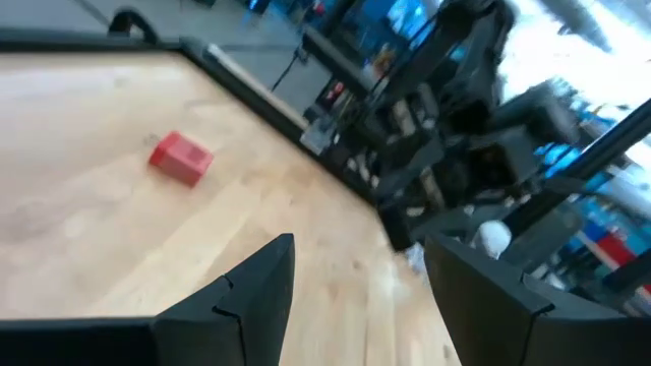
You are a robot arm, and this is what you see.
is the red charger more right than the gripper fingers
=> no
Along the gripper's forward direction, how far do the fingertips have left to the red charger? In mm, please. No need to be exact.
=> 247 millimetres
